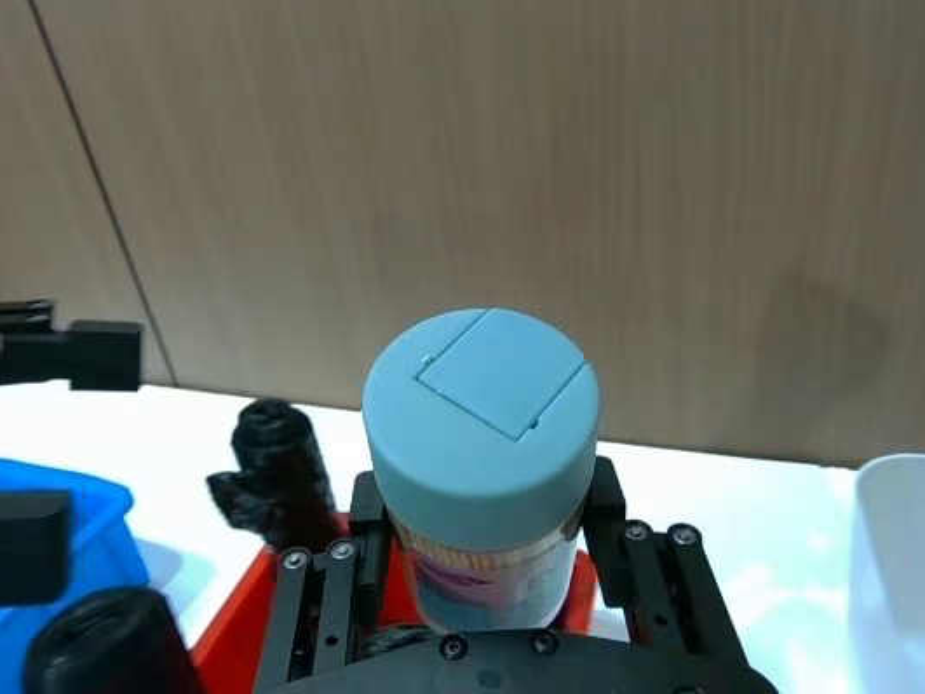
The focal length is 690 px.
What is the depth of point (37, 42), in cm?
53.1
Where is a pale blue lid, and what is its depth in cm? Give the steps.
Pixel: (481, 398)
Endpoints: (481, 309), (481, 550)
Span in the image = 550 − 309 = 241 px
Real span ≈ 4.7 cm
Distance = focal length × real span ÷ span in the image = 690 × 4.7 ÷ 241 = 13.5 cm
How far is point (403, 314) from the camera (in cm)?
53.6
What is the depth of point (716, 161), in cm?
40.4
